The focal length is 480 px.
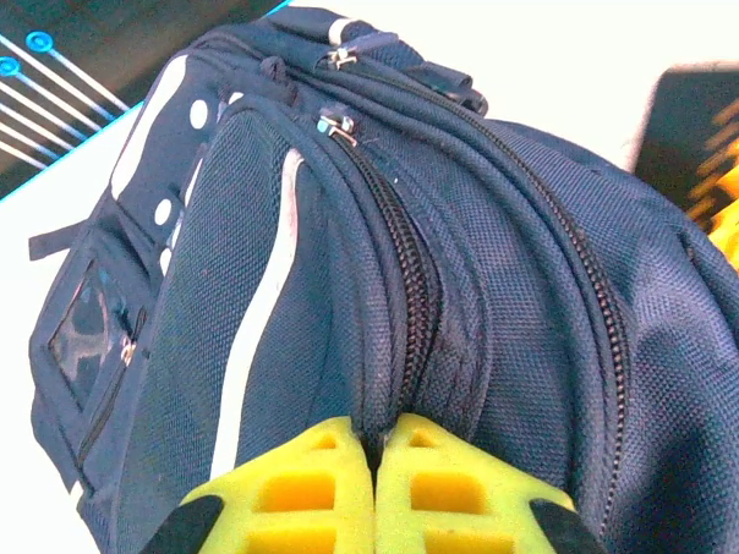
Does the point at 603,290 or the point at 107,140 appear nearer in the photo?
the point at 603,290

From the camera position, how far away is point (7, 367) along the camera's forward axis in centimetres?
42.6

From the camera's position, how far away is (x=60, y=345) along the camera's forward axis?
34.0 cm

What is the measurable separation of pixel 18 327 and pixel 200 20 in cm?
33.0

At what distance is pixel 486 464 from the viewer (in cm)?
7.2

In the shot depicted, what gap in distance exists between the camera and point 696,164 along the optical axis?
0.287m

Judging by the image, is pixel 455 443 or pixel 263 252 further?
pixel 263 252

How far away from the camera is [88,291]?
1.091ft

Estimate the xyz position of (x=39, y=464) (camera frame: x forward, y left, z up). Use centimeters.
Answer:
(38.9, 27.1, -15.4)

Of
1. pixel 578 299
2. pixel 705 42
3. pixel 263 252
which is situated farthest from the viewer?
pixel 705 42

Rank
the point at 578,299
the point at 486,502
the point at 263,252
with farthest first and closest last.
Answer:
the point at 263,252
the point at 578,299
the point at 486,502

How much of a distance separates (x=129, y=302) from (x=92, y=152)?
0.777 feet

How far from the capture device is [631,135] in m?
0.311

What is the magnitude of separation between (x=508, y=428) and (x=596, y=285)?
3.3cm

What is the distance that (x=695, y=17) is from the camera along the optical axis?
0.318 m

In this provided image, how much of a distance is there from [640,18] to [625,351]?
0.339 meters

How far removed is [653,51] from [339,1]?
10.10 inches

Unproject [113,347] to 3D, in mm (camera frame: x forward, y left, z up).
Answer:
(313, 169, -47)

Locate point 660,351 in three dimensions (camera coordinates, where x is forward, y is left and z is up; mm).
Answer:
(97, -60, -15)

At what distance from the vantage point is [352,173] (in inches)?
4.07

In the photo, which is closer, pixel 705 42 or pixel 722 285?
pixel 722 285

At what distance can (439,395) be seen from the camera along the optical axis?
3.64 inches

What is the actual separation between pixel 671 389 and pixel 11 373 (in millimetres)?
507
